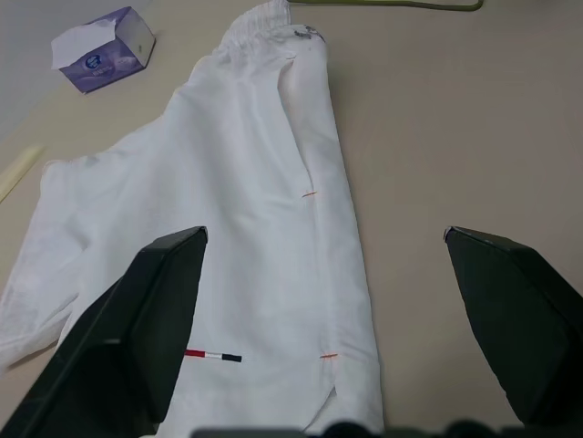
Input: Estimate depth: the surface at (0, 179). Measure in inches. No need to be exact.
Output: 18
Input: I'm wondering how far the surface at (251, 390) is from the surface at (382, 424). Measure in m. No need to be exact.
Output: 0.06
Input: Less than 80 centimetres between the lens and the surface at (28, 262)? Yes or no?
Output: Yes
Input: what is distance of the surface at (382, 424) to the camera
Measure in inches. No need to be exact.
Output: 6
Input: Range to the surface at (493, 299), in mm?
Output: 81
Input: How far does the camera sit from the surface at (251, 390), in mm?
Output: 177
